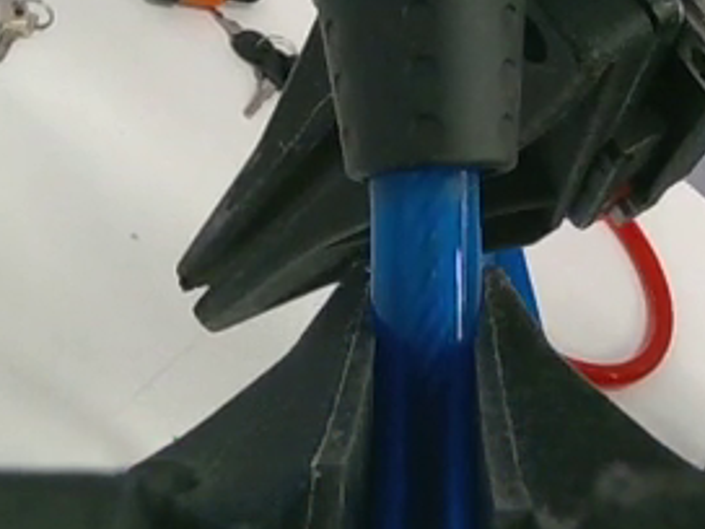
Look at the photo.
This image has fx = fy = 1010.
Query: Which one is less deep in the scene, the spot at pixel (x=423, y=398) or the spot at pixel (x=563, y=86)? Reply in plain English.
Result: The spot at pixel (x=423, y=398), by the look of it.
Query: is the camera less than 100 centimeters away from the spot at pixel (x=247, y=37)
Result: Yes.
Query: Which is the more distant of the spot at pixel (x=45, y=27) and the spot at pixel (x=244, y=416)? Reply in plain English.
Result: The spot at pixel (x=45, y=27) is the more distant one.
